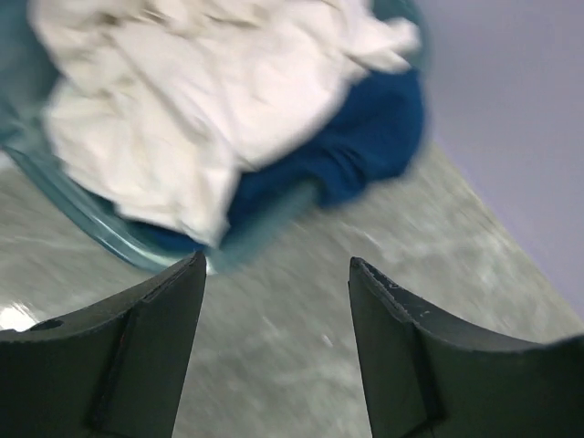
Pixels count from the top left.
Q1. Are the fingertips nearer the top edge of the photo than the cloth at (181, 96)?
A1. No.

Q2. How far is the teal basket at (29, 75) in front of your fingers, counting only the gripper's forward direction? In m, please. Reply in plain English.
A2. It's 0.170 m.

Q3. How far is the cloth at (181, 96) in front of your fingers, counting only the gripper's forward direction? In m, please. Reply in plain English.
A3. It's 0.162 m.

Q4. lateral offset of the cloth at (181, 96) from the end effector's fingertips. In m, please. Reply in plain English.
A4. 0.079 m left, approximately.

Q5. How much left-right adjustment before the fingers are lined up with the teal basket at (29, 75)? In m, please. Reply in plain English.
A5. Something like 0.193 m left.

